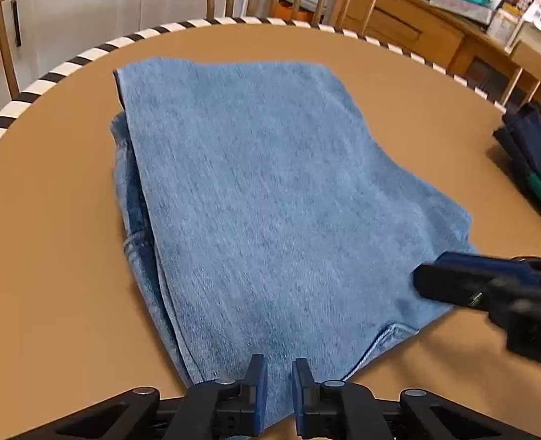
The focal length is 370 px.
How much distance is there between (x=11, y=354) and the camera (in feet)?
0.543

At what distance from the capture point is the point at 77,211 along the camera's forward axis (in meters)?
0.240

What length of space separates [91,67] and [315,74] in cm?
26.9

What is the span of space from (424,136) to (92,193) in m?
0.358

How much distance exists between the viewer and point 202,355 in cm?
15.5

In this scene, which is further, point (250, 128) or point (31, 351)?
point (250, 128)

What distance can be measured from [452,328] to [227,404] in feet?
0.670

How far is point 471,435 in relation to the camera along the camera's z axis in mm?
66

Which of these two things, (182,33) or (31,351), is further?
(182,33)

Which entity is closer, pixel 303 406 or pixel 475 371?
pixel 303 406

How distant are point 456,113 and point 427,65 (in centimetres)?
17.5

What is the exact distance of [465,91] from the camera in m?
0.582

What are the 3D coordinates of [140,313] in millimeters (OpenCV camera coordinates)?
(-75, 52, 202)

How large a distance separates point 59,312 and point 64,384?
4.5 cm

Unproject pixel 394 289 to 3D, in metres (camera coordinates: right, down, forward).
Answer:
(0.073, 0.040, 0.209)

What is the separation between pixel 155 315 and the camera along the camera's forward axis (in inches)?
6.84

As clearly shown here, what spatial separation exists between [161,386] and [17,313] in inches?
3.98

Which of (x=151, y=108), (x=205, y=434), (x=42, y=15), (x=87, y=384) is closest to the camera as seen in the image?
(x=205, y=434)

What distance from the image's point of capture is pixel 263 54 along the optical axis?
0.462 metres

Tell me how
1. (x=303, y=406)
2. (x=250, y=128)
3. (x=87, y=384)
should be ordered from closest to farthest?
(x=303, y=406), (x=87, y=384), (x=250, y=128)

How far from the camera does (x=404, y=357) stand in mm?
211

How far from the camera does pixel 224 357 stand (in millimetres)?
157

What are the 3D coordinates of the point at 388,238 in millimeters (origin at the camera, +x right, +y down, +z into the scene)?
(75, 11, 230)
